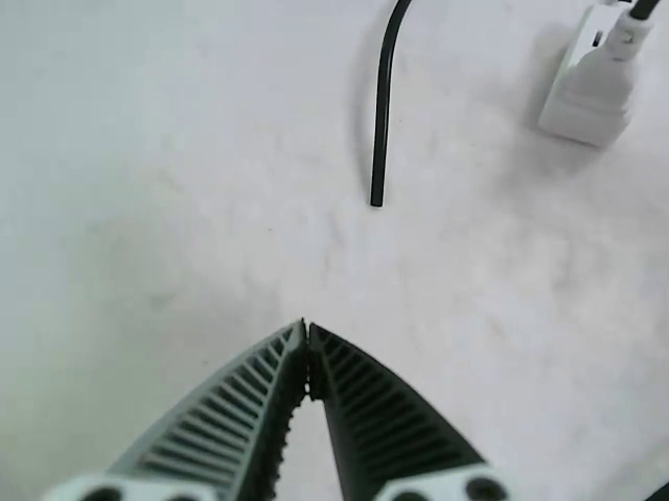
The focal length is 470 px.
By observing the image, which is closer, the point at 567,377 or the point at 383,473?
the point at 383,473

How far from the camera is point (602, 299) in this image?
0.171 m

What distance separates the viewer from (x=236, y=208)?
0.208 m

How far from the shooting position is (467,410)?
17.1 cm

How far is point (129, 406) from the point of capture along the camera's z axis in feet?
0.646

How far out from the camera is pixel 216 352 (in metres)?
0.195

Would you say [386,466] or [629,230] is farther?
[629,230]

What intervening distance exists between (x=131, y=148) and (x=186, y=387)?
11.6 cm

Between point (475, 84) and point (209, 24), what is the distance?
13.3cm

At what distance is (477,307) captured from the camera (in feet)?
0.587

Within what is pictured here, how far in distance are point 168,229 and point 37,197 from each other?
0.075 meters

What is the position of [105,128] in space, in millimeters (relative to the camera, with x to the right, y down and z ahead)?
(-113, -60, 233)

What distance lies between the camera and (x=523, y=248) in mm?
180

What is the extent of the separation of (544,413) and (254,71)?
18.9 centimetres

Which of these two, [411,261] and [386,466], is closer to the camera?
[386,466]

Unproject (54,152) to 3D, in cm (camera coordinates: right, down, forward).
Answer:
(-14.0, -4.9, 23.6)

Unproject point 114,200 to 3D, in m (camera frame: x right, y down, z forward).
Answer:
(-0.104, -0.023, 0.222)

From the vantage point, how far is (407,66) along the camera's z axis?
0.683 feet

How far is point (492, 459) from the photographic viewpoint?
0.544 ft

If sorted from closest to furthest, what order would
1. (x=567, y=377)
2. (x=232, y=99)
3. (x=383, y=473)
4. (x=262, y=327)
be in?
(x=383, y=473) < (x=567, y=377) < (x=262, y=327) < (x=232, y=99)

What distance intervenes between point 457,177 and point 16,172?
0.216m

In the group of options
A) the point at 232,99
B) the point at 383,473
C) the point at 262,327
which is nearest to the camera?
the point at 383,473

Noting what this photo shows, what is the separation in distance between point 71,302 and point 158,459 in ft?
0.529
